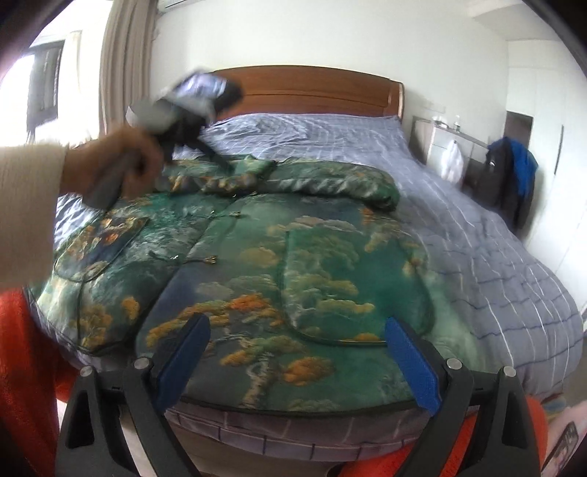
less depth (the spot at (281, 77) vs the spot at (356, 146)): The spot at (356, 146)
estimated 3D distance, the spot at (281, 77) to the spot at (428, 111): 147.8 centimetres
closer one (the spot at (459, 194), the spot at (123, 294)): The spot at (123, 294)
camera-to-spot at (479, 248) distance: 31.9 centimetres
